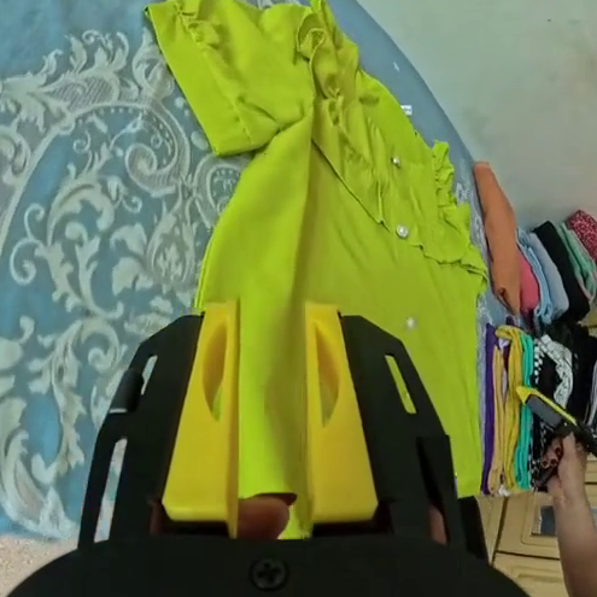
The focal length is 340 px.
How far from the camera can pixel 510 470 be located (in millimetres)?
696

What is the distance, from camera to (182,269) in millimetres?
265

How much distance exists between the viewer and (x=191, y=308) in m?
0.264

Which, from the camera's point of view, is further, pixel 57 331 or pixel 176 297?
pixel 176 297

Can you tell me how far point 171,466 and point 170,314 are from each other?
0.200m

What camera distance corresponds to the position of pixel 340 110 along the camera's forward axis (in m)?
0.467

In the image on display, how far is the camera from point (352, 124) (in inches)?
19.48

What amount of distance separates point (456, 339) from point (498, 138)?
903 mm

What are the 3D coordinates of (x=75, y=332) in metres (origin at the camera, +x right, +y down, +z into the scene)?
(-0.148, 0.021, 0.195)

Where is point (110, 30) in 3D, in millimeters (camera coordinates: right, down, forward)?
(-178, -270, 243)

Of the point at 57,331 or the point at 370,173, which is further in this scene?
the point at 370,173

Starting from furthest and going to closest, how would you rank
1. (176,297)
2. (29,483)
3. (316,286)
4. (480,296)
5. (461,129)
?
(461,129) → (480,296) → (316,286) → (176,297) → (29,483)

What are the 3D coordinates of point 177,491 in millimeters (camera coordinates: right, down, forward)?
(-24, 40, 60)

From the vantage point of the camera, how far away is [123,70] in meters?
0.250

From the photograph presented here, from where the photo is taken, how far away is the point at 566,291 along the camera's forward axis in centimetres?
119.0

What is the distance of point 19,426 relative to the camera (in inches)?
6.07

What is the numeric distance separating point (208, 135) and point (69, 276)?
18.9cm

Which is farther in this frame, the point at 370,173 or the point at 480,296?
the point at 480,296

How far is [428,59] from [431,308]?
2.643 feet

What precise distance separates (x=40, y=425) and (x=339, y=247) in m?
0.362

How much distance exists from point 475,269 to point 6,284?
0.852 meters

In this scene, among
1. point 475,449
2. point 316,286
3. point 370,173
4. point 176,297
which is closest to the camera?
point 176,297

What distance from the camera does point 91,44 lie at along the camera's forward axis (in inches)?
8.96
